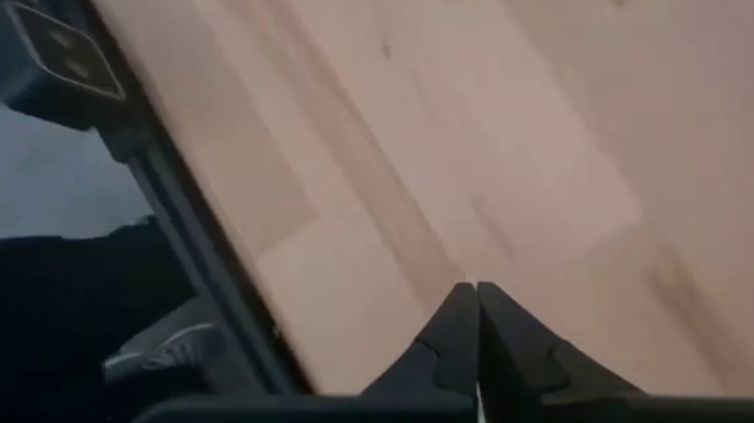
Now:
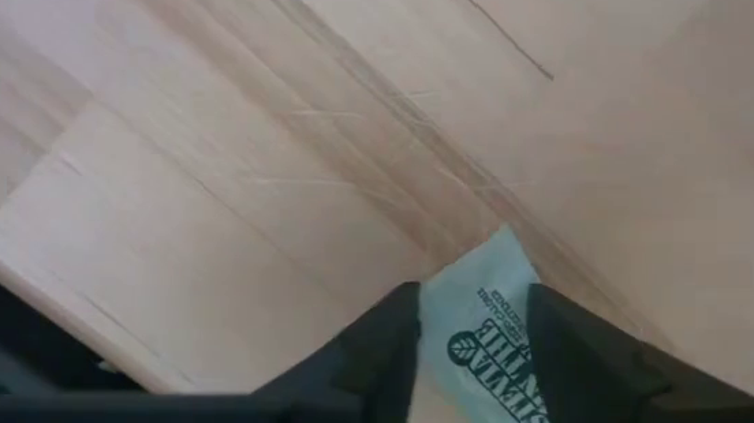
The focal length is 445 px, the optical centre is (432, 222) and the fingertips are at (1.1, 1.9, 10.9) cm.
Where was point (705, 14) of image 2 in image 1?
[600, 248]
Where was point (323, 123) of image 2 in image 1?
[395, 235]
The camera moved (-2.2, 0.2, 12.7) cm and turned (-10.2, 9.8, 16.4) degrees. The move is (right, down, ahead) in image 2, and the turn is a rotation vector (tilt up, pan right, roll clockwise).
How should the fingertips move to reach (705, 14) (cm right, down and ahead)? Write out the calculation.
In image 1: (600, 248)
Lens distortion: small
Without the rotation = (600, 248) rotated by (10.2, -9.8, -16.4) degrees = (509, 134)
Parallax in x = 509 - 705 = -196 px
Pixels from centre = 509 - 432 = 77 px
Depth = (focal length · move right - pixels from centre · move ahead) / parallax = (445 · (-2.2) - 77 · 12.7) / (-196) = (-979 - 977.9) / (-196) = -1956.9 / (-196) = 10.0 cm
Right of the camera = (x - centre x) · depth / focal length = (705 - 432) · 10.0 / 445 = 6.1 cm
Down from the camera = (y - centre y) · depth / focal length = (14 - 222) · 10.0 / 445 = -4.7 cm
Offset = (right, down, depth) - fingertips = (6.1, -4.7, 10.0) - (1.1, 1.9, 10.9) = (5.0, -6.6, -0.9) cm
Between the fingers? no
